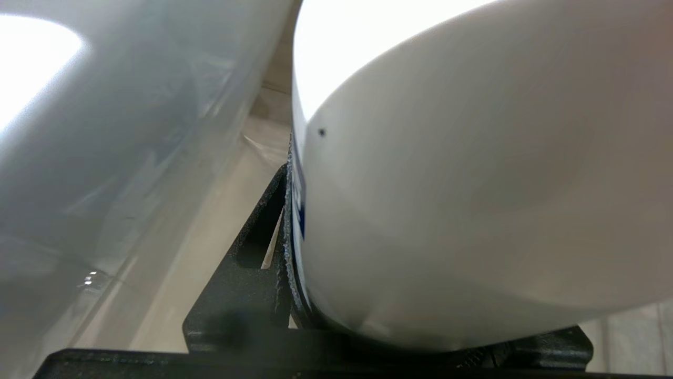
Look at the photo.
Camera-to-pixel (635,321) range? ~429 mm
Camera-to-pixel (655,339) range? ~420 mm
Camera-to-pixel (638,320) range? ~429 mm
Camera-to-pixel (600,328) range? ~421 mm
